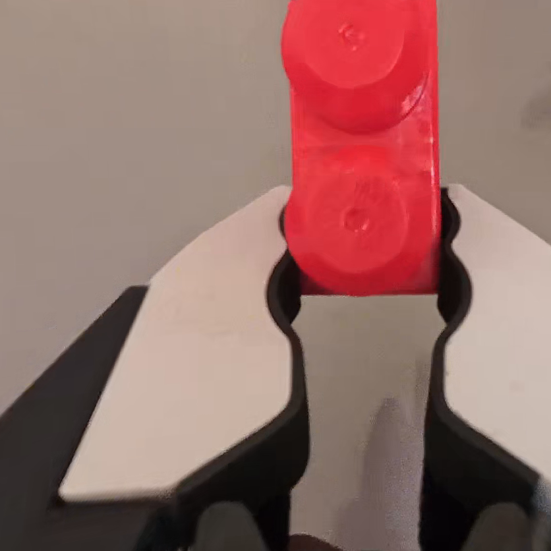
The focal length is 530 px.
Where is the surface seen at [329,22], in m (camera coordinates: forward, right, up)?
(0.088, 0.010, 0.044)

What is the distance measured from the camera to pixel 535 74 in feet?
0.84

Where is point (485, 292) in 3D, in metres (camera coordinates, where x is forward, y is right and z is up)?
(0.087, 0.036, -0.003)

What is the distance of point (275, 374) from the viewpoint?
0.08 metres

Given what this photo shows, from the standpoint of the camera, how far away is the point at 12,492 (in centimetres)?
7.1

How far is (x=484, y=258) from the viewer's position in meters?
0.09

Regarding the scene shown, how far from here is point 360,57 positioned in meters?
0.09

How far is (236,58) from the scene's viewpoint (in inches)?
11.63

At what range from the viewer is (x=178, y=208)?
0.894 feet

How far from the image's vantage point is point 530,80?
0.26m

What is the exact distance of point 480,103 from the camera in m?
0.26
